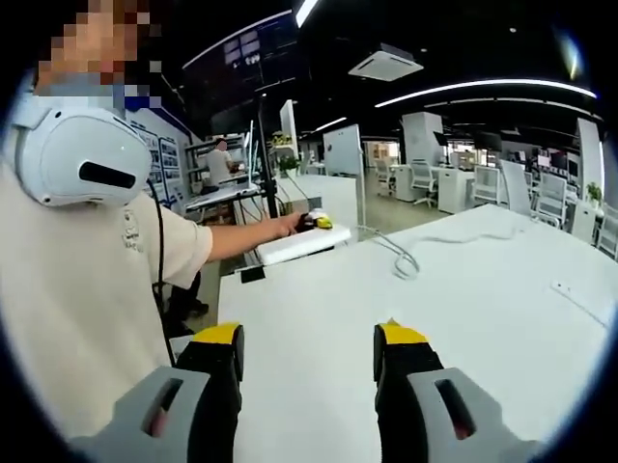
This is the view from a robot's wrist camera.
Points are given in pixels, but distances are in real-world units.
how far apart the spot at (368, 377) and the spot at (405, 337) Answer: 13.8 centimeters
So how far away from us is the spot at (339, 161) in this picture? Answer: 258.9 centimeters
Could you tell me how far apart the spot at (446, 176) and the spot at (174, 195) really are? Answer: 474.9 centimeters
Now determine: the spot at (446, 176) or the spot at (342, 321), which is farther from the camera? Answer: The spot at (446, 176)
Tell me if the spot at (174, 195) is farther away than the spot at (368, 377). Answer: Yes
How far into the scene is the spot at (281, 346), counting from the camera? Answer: 23.1 centimeters
